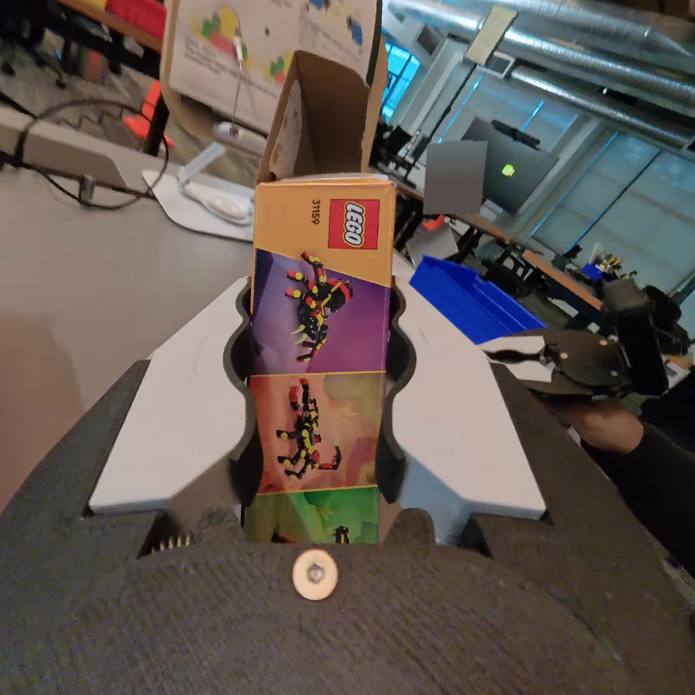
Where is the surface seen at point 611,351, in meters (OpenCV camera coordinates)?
(0.255, 0.000, 0.394)

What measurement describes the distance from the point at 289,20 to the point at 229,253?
0.29 metres

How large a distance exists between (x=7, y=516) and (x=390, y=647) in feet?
0.20

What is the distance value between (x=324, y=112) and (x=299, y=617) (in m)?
0.15

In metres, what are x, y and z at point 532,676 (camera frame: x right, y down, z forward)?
(0.020, 0.036, 0.047)

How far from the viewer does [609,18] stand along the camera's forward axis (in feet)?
12.77

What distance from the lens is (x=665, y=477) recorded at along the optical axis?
0.42m

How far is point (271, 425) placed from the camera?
120 millimetres

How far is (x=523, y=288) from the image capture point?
3102mm

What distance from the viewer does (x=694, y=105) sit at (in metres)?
4.19

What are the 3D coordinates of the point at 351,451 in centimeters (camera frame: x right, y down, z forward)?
(0.0, 3.2, 12.3)

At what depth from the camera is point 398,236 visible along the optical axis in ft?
11.93

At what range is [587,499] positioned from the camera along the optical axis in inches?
2.71

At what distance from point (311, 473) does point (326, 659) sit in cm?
7.7

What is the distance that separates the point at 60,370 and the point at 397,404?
0.26 metres

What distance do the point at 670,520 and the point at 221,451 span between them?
20.41 inches

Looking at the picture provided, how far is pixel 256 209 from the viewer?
0.11 meters

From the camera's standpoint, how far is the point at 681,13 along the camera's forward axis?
4.03 metres
